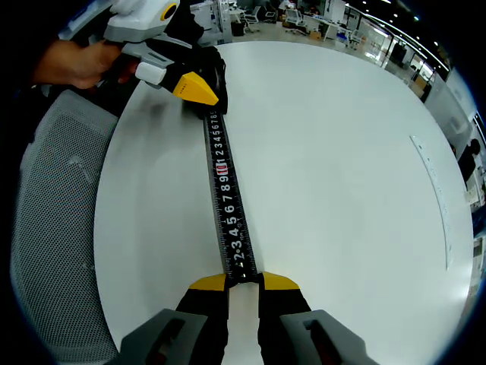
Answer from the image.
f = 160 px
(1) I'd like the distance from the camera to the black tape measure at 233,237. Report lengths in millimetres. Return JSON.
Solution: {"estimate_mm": 114}
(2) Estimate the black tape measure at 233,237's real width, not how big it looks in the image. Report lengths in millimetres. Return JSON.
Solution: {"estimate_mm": 22}
